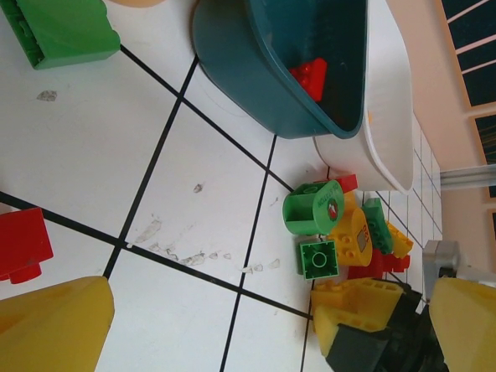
Operator: Suppose the green lego brick at column 382, row 240 and the red lego at column 25, row 244 were aligned directly in front of the lens, one behind the other. Which would hide the other, the red lego at column 25, row 244 or the green lego brick at column 382, row 240?
Robot: the red lego
Operator: Shove the red lego at column 25, row 244 toward the green lego brick at column 382, row 240: does it go left or right in this picture?
Robot: right
Operator: Is the red lego at column 25, row 244 closest to the left or right edge of the photo?
Robot: left
Operator: Consider two claims. First: the green lego brick at column 382, row 240 is farther from the lens than the red lego at column 25, row 244. Second: the red lego at column 25, row 244 is farther from the lens than the green lego brick at column 382, row 240. Which one is correct, the first claim or the second claim?
Robot: the first claim
